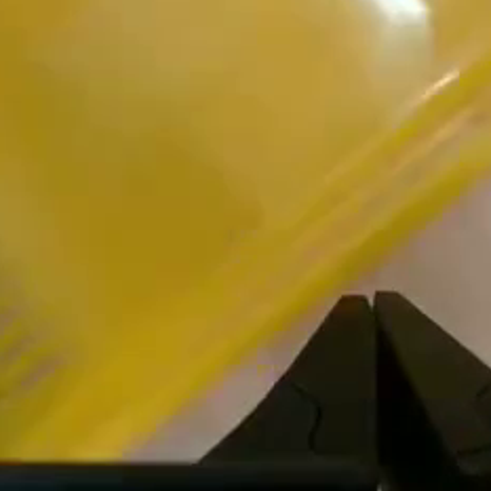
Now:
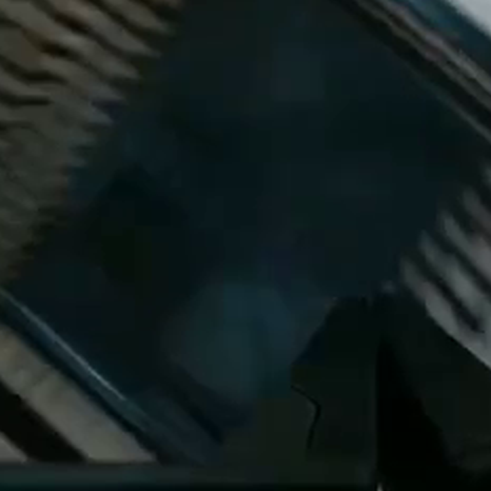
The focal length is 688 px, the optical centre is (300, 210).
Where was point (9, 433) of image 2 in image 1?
out of view
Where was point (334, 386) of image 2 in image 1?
on the gripper
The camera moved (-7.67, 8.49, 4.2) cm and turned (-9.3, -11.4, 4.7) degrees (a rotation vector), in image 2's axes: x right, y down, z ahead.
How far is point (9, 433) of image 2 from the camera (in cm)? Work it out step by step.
Same point in image 1: out of view, so can't triangulate
Estimated depth ≈ 21.3 cm
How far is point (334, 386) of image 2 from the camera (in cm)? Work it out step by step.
Same point in image 1: it moves with the camera, so can't triangulate
Estimated depth ≈ 7.3 cm
